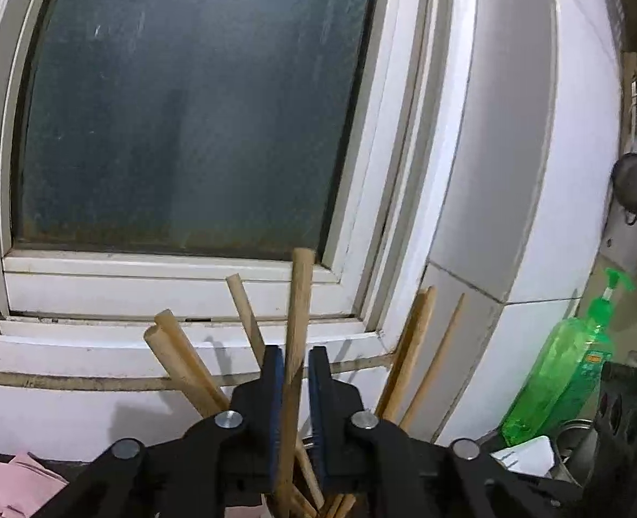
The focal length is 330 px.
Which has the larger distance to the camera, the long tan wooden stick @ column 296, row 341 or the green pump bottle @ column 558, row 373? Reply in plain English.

That would be the green pump bottle.

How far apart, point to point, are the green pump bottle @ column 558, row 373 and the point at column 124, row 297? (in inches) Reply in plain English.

My estimate is 20.1 inches.

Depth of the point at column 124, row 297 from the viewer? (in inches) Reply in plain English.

It's about 10.4 inches away.

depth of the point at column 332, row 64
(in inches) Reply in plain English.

About 11.5 inches from the camera.

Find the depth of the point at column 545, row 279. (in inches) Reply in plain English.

It's roughly 11.0 inches from the lens.

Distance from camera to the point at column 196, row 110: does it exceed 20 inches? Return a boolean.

False

